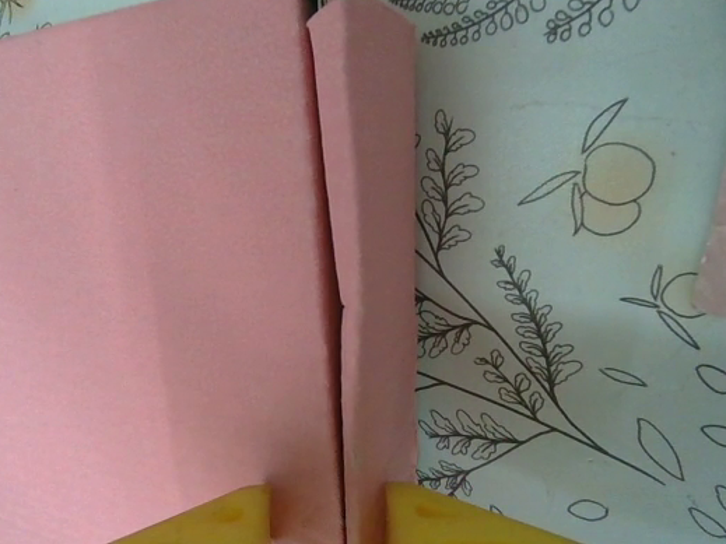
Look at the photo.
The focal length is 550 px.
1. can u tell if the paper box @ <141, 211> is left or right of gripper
For the paper box @ <141, 211>, it's left.
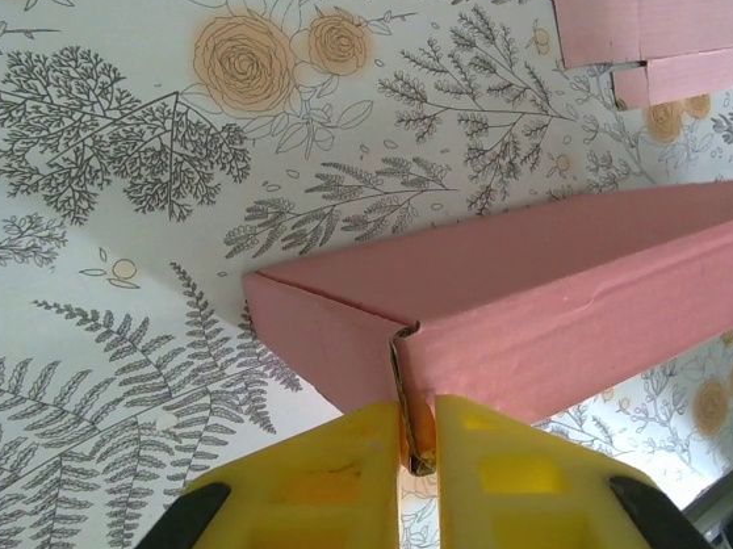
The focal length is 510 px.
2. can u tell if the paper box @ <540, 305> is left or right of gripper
For the paper box @ <540, 305>, it's right.
